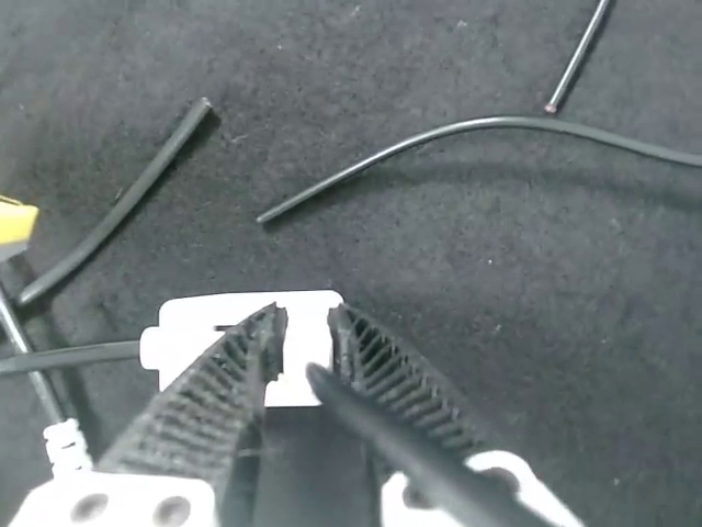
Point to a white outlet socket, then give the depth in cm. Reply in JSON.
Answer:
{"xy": [195, 327], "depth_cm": 13.4}

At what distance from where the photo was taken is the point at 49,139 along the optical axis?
158mm

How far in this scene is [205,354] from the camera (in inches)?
4.14

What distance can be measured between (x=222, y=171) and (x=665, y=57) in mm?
129

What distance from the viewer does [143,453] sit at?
82 millimetres

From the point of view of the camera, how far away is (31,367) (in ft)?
0.491

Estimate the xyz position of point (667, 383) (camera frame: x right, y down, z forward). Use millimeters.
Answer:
(86, 34, 133)

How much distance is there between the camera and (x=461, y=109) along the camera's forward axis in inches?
5.62

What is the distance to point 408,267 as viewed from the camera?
143 millimetres

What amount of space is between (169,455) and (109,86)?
0.400 ft

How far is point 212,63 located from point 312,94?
33 millimetres

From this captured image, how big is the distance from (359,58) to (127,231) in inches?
3.43

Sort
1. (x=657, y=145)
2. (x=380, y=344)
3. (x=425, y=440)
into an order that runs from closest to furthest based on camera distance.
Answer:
1. (x=425, y=440)
2. (x=380, y=344)
3. (x=657, y=145)

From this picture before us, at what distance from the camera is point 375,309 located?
0.471 feet

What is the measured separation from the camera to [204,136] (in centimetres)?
15.2

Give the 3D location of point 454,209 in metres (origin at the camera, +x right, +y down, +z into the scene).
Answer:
(0.031, -0.013, 0.142)

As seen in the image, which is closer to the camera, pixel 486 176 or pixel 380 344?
pixel 380 344

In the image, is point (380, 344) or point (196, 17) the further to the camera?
point (196, 17)
